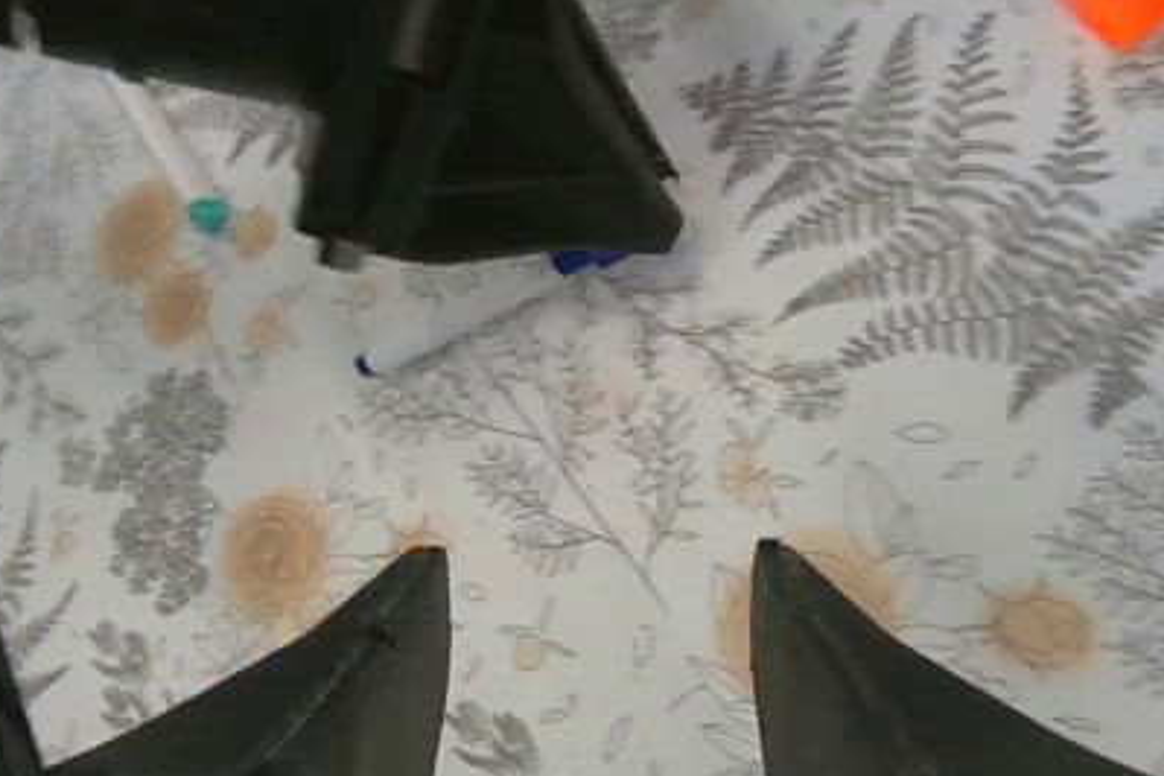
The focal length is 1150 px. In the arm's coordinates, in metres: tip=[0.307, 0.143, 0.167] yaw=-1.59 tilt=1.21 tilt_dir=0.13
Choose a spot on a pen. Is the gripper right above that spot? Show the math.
Pen: at (456, 319)
Spot straight below the gripper: (824, 680)
Error right in the picture ≈ -0.108 m
Error up in the picture ≈ 0.113 m
Picture right, in the arm's axes = (cos(yaw), sin(yaw)) = (cos(-1.59), sin(-1.59)) = (-0.019, -1.000)
Picture up, in the arm's axes = (-sin(yaw), cos(yaw)) = (1.000, -0.019)
Move = error right × picture right + error up × picture up = -0.108 × (-0.019, -1.000) + 0.113 × (1.000, -0.019) = (0.115, 0.106) m
Goal = tip + move = (0.307, 0.143) + (0.115, 0.106) = (0.422, 0.249) m
Distance to move = √(0.115² + 0.106²) = 0.156 m
Lined up (within 0.02 m)? 0.156 ≥ 0.02, so no
